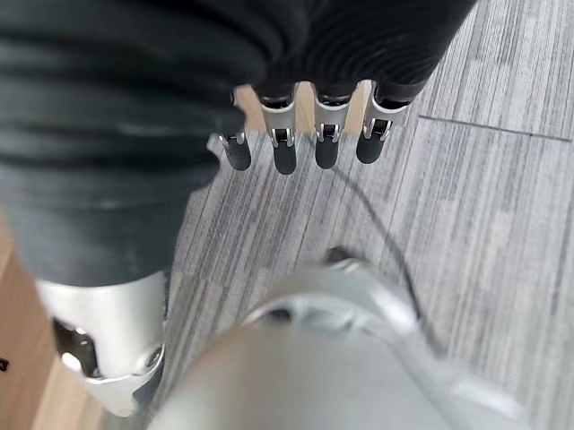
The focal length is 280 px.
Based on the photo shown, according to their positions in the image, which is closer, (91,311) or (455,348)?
(91,311)

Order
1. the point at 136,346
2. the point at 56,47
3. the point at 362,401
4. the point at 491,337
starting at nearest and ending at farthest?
the point at 56,47 → the point at 136,346 → the point at 362,401 → the point at 491,337

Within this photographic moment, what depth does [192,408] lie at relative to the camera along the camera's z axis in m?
0.146

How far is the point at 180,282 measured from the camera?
67.1 cm

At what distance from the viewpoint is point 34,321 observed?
64.3 cm

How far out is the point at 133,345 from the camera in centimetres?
6.6

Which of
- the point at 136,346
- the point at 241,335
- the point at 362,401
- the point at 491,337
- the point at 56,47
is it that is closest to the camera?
the point at 56,47

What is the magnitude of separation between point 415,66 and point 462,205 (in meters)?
0.631

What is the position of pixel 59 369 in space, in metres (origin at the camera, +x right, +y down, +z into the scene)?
(-0.467, 0.312, 0.615)

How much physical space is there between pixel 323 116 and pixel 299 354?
14.1 cm

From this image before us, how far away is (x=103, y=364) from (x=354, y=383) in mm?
138

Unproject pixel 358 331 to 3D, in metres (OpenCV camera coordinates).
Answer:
(0.061, 0.074, 0.201)

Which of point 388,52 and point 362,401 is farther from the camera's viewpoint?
point 362,401

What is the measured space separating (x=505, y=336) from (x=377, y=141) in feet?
1.965

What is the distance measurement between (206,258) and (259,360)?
0.523 meters

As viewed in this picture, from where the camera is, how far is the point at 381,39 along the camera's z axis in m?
0.065

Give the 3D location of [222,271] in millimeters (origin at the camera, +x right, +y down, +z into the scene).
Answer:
(-117, 104, 657)

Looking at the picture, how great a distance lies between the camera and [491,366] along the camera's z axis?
1.755 ft

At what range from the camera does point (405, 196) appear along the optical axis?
621 millimetres

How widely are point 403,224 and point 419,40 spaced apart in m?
0.600

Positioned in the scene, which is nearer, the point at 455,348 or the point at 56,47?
the point at 56,47

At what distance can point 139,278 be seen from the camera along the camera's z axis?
0.058m

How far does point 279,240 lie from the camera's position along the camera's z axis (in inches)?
25.44
